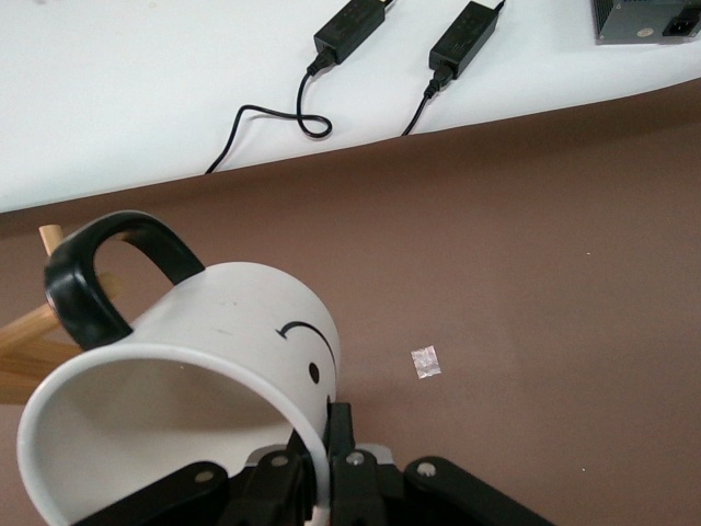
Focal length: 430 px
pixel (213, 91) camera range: 0.61 m
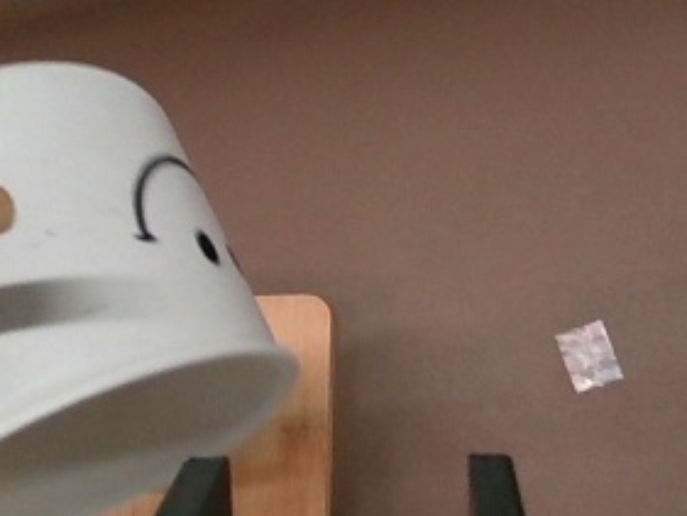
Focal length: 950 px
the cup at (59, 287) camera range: 0.20 m
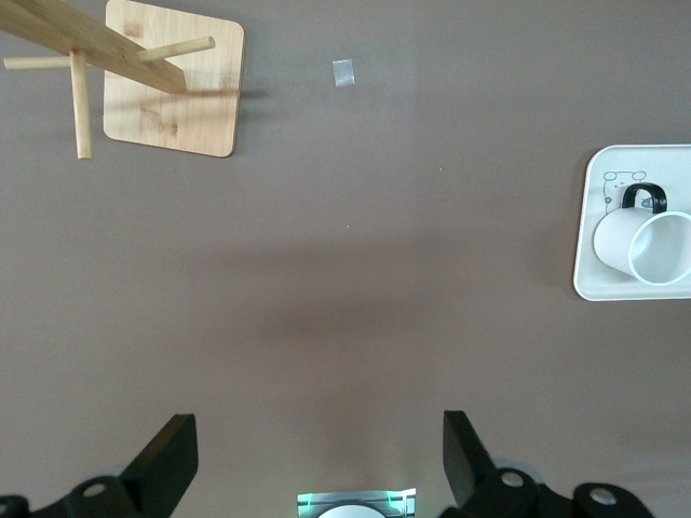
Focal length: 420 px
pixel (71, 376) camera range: 0.61 m
